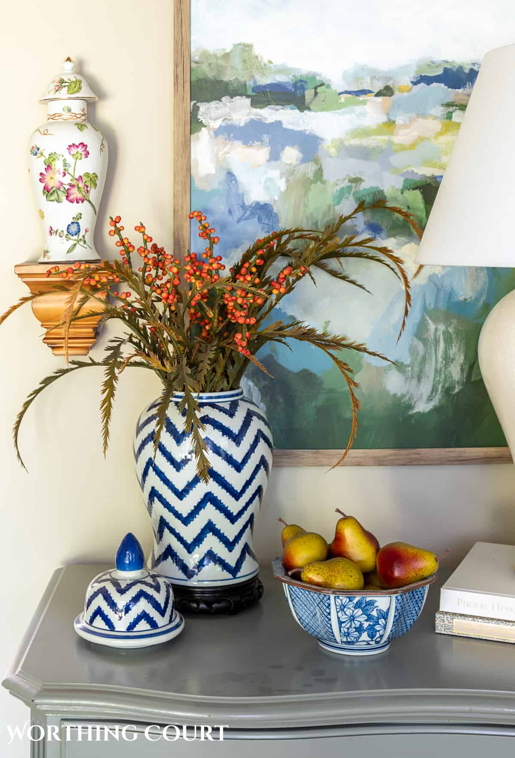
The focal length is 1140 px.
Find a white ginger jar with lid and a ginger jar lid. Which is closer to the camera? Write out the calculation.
White ginger jar with lid: at (68, 170), depth ≈ 173.0 cm
Ginger jar lid: at (128, 603), depth ≈ 149.3 cm
Depths: 149.3 < 173.0
Closer to the camera: ginger jar lid
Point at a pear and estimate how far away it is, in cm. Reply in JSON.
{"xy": [405, 564], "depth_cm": 149.4}
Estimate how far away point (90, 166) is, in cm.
174.2
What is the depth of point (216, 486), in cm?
158.9
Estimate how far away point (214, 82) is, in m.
1.789
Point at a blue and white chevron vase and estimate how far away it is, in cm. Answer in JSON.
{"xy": [196, 504], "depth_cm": 158.9}
